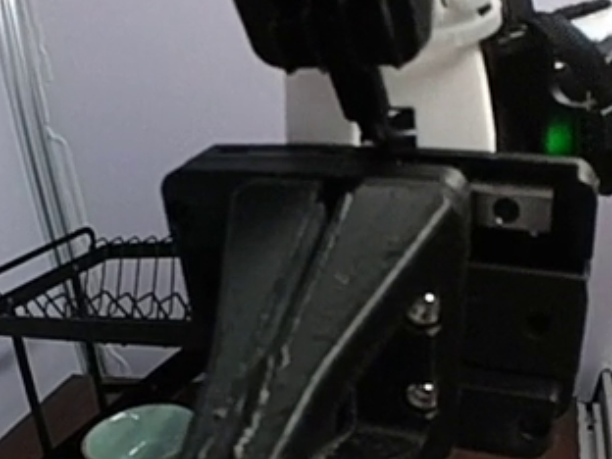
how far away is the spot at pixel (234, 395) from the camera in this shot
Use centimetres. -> 10.0 centimetres.
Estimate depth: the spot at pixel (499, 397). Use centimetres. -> 14.2 centimetres.
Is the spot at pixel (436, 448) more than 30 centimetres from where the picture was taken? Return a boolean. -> False
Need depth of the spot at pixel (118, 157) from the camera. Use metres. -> 0.867 metres.
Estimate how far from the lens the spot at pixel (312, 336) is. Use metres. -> 0.105 metres.
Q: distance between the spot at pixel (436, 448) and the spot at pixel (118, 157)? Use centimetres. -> 79.6 centimetres.
